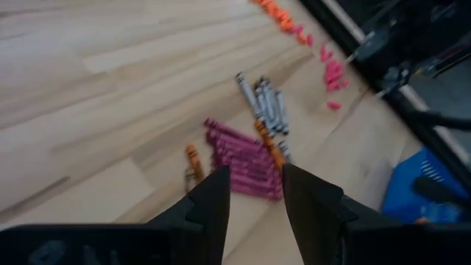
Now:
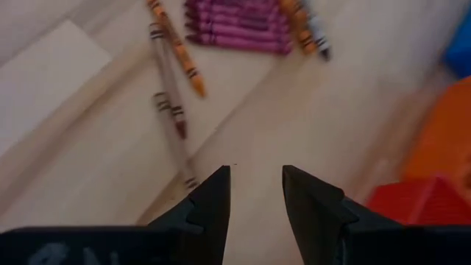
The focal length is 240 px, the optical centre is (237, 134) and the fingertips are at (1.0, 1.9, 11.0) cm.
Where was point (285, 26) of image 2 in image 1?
[278, 179]
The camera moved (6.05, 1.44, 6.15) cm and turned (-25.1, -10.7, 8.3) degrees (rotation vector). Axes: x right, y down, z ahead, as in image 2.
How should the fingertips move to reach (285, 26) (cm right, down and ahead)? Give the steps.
Same point in image 1: (278, 179)
Lens distortion: small
With the camera's turn undone = (278, 179) rotated by (25.1, 10.7, -8.3) degrees = (327, 61)
Parallax in x = 327 − 285 = 42 px
Pixels from centre = 327 − 237 = 90 px
Depth = (focal length × move right − pixels from centre × move ahead) / parallax = (240 × 6.05 − 90 × 6.15) / 42 = (1452 − 553.5) / 42 = 898.5 / 42 = 21.4 cm
Right of the camera = (x − centre x) × depth / focal length = (285 − 237) × 21.4 / 240 = 4.3 cm
Down from the camera = (y − centre y) × depth / focal length = (26 − 134) × 21.4 / 240 = -9.6 cm
From the fingertips = (right, down, depth) − fingertips = (4.3, -9.6, 21.4) − (1.0, 1.9, 11.0) = (3.3, -11.5, 10.4) cm
Is that point where the fingertips would close? no
